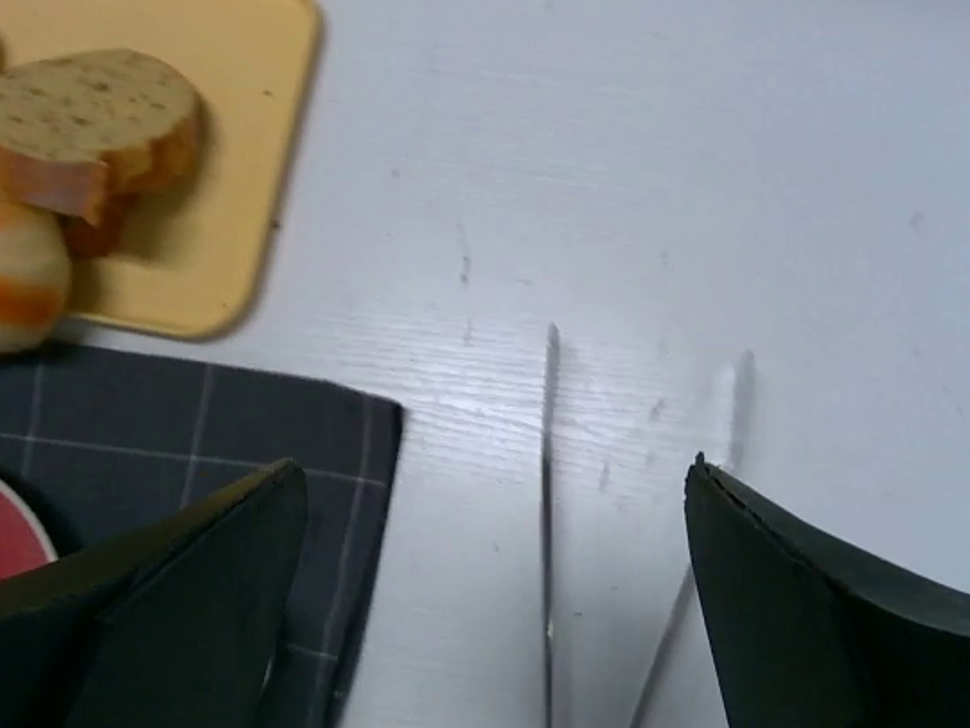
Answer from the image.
how far is the yellow tray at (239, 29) off the gripper centerline, left or right? Measure in millimetres. Return JSON. Positive means right.
Answer: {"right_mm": -165}
how far is the bread slice at (87, 128) off the gripper centerline, left or right? Measure in millimetres. Return JSON. Count right as positive.
Answer: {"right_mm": -214}
how far is the grey placemat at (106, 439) off the gripper centerline, left or right? Measure in millimetres. Return JSON. Count right as positive.
Answer: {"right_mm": -223}
